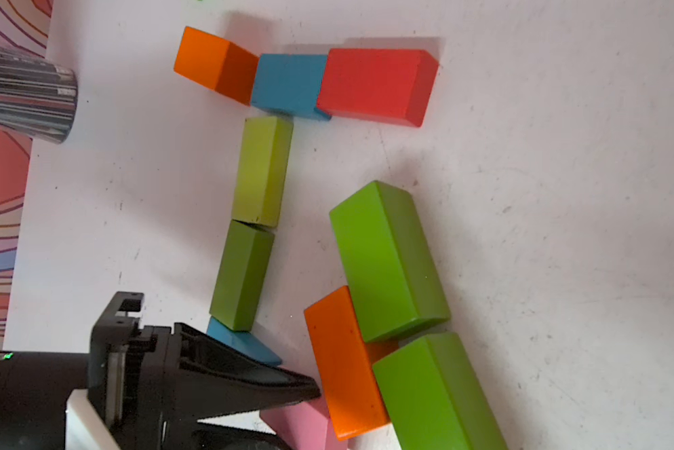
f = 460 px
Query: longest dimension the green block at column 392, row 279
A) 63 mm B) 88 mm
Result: A)
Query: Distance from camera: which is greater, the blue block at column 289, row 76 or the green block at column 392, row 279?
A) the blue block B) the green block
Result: A)
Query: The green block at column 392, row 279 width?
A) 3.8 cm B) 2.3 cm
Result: A)
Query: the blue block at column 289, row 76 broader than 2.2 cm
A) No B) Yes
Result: B)
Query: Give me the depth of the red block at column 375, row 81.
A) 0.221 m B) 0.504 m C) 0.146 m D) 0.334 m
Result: A)
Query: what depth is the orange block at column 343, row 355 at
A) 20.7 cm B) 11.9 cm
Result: A)
